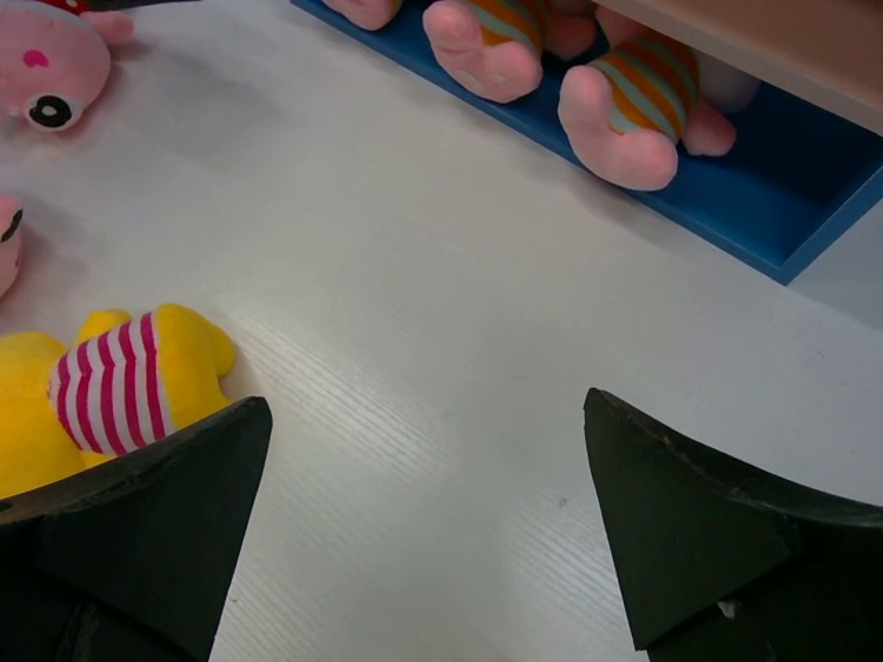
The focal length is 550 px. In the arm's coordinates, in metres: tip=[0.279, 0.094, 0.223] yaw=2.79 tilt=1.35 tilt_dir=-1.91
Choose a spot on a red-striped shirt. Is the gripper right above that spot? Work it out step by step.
Red-striped shirt: at (108, 399)
Where the gripper would land: (452, 519)
Error right in the picture ~ -0.180 m
Error up in the picture ~ 0.051 m
Picture right, in the arm's axes = (cos(yaw), sin(yaw)) = (cos(2.79), sin(2.79)) = (-0.939, 0.344)
Picture up, in the arm's axes = (-sin(yaw), cos(yaw)) = (-0.344, -0.939)
Move = error right * picture right + error up * picture up = -0.180 * (-0.939, 0.344) + 0.051 * (-0.344, -0.939) = (0.151, -0.110) m
New position = tip + move = (0.279, 0.094) + (0.151, -0.110) = (0.430, -0.016) m
Distance to move = sqrt(0.151**2 + (-0.110)**2) = 0.187 m
Lined up (within 0.02 m)? 0.187 >= 0.02, so no
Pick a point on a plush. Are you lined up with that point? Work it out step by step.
Plush: at (654, 95)
Where the gripper would land: (452, 519)
Error right in the picture ~ 0.137 m
Error up in the picture ~ 0.244 m
Picture right, in the arm's axes = (cos(yaw), sin(yaw)) = (cos(2.79), sin(2.79)) = (-0.939, 0.344)
Picture up, in the arm's axes = (-sin(yaw), cos(yaw)) = (-0.344, -0.939)
Move = error right * picture right + error up * picture up = 0.137 * (-0.939, 0.344) + 0.244 * (-0.344, -0.939) = (-0.213, -0.182) m
New position = tip + move = (0.279, 0.094) + (-0.213, -0.182) = (0.066, -0.088) m
Distance to move = sqrt((-0.213)**2 + (-0.182)**2) = 0.280 m
Lined up (within 0.02 m)? 0.280 >= 0.02, so no
